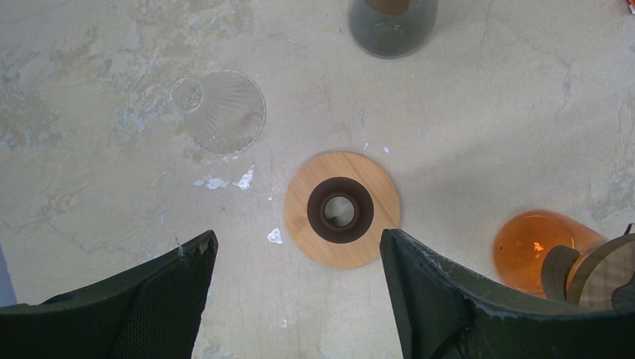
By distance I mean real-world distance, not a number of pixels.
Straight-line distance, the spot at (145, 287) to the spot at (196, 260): 0.04 meters.
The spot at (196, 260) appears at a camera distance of 0.12 meters.
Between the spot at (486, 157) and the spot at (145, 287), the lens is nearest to the spot at (145, 287).
